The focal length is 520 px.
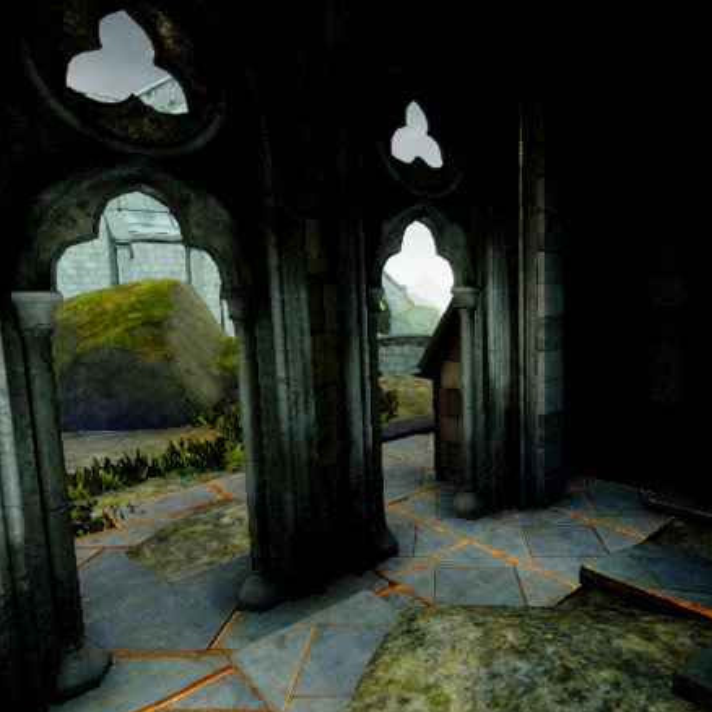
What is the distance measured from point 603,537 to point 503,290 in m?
2.42

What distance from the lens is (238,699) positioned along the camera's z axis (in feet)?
9.42

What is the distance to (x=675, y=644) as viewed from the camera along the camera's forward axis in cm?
258

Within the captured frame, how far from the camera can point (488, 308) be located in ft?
15.8

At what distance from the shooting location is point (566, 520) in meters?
4.73

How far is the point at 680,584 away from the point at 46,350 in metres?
4.17

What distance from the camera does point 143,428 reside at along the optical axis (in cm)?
1160

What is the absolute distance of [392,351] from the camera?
1084 inches

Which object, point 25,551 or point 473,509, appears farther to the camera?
point 473,509

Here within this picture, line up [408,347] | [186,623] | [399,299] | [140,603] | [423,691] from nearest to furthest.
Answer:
[423,691], [186,623], [140,603], [408,347], [399,299]

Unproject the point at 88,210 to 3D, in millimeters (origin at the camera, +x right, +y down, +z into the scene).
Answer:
(-1434, -790, 3029)

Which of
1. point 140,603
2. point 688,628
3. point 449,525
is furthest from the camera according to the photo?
point 449,525

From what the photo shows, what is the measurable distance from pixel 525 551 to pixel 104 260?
2535 cm

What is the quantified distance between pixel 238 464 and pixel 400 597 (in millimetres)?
4476

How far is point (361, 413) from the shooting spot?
4034mm

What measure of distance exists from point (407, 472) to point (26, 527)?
4196 millimetres

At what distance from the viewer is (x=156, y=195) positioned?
3232mm

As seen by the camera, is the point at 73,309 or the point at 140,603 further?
the point at 73,309

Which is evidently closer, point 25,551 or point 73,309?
point 25,551

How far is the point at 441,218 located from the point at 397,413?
6041mm

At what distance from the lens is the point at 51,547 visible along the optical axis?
3010 mm

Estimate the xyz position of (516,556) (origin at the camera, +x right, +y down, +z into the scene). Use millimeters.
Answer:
(1330, 1659, 4150)

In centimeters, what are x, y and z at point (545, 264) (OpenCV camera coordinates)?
(181, -87, 478)
